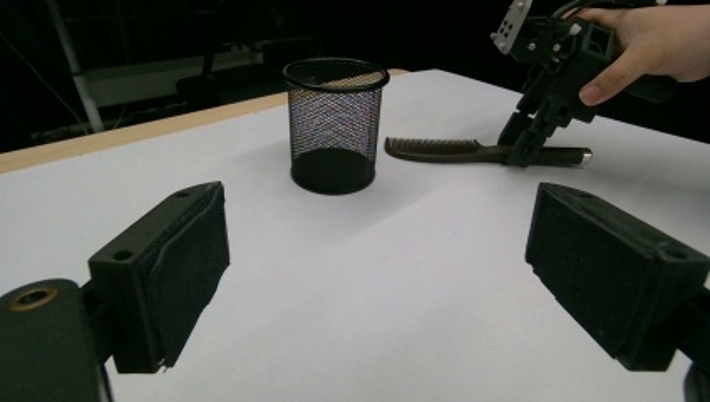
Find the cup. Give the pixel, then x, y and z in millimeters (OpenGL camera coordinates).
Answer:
[335,126], at (-15, 60, -293)

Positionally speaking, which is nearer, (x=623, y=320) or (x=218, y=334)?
(x=623, y=320)

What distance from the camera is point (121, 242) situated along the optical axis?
0.068m

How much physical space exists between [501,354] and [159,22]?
2030 millimetres

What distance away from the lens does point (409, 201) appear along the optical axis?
32.8 cm

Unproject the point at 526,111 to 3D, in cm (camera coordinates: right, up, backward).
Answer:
(18.7, 9.8, -39.5)

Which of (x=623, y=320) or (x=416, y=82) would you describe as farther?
(x=416, y=82)

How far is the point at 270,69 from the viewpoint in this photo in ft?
4.514

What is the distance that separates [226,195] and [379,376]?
20.4 centimetres

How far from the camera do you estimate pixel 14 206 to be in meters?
0.292

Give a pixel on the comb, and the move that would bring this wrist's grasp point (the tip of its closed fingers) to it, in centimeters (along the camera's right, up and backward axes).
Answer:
(436, 148), offset (7.8, 5.9, -27.9)

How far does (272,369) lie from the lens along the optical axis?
0.193m

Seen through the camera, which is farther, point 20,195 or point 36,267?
point 20,195

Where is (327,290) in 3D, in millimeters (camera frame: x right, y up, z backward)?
(-18, -59, -239)

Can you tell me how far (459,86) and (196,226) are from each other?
0.610 metres

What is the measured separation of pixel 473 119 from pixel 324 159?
0.906 feet

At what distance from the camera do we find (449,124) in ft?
1.574

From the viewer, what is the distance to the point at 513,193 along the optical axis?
350 mm

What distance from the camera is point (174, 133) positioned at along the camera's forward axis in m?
0.418
